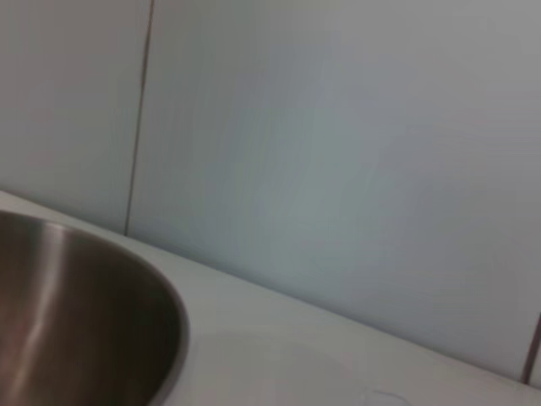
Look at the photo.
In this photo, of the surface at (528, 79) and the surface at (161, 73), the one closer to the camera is the surface at (528, 79).
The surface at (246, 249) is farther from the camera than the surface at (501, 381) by 12 cm.
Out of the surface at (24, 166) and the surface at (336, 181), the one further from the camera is the surface at (24, 166).
